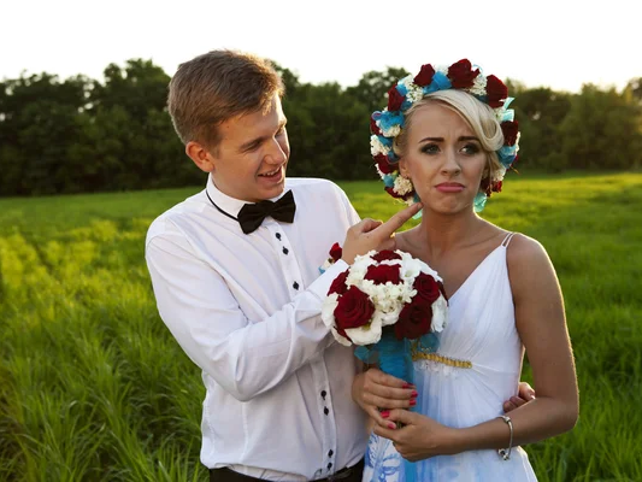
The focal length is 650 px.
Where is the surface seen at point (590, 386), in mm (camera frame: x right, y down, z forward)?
(2030, 1092, 4912)

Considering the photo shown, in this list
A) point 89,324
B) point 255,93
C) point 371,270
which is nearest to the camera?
point 371,270

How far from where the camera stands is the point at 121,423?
4905 millimetres

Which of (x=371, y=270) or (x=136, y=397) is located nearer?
(x=371, y=270)

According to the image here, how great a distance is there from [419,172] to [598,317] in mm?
4707

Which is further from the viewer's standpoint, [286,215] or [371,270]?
[286,215]

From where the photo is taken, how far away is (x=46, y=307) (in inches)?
320

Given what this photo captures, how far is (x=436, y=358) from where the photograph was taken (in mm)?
2538

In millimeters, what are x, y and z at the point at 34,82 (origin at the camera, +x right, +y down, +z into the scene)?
(-28520, -15759, 64912)

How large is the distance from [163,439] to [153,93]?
211 ft

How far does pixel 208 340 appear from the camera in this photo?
2.43 m

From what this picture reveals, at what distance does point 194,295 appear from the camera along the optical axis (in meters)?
2.51

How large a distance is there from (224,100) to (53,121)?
2494 inches

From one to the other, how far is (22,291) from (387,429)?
28.8 ft

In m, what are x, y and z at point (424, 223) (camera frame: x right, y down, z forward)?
(0.44, -0.07, 2.79)

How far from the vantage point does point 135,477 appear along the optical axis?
13.3ft

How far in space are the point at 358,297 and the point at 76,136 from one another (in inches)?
2462

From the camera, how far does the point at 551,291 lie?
2.33m

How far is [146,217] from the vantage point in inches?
870

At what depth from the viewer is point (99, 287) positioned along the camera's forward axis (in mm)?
9185

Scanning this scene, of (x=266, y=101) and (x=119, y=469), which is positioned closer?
(x=266, y=101)

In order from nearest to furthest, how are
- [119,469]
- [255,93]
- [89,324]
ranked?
[255,93], [119,469], [89,324]

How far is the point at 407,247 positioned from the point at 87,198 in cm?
4344
